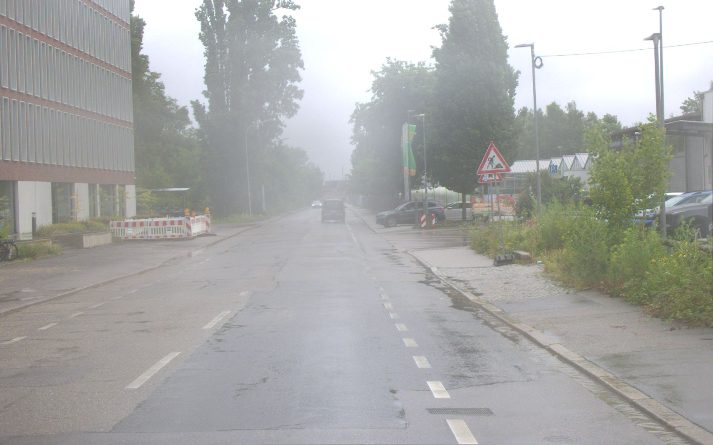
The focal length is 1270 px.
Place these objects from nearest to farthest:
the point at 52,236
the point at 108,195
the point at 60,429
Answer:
the point at 60,429, the point at 52,236, the point at 108,195

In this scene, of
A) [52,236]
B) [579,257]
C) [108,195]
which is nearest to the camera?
[579,257]

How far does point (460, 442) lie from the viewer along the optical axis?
854 centimetres

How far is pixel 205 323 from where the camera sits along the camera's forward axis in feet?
59.5

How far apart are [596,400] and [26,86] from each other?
54.6 m

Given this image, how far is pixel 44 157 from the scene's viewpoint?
64166 mm

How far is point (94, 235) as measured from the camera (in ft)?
185

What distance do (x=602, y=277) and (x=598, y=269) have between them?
5.8 inches

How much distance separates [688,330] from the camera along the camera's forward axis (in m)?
14.7

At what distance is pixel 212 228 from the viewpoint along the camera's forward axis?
225 feet

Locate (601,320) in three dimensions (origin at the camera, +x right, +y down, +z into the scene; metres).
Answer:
(3.30, 1.36, 17.02)

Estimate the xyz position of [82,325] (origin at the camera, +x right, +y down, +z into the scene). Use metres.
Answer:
(-4.12, 1.63, 19.34)

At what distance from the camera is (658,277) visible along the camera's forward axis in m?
18.2

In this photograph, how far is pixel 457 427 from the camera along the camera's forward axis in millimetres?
9091

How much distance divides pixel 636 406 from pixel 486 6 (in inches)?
2522

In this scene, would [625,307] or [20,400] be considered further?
[625,307]

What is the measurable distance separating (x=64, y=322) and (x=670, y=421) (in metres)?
12.6

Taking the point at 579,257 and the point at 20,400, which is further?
the point at 579,257

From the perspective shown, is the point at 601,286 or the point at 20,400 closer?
the point at 20,400

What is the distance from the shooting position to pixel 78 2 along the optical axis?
71354 mm

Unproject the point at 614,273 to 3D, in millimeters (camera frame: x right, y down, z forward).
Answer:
(4108, 874, 20097)

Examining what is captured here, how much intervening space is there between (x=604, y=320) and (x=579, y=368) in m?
4.42

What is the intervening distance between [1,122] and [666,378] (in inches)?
1975
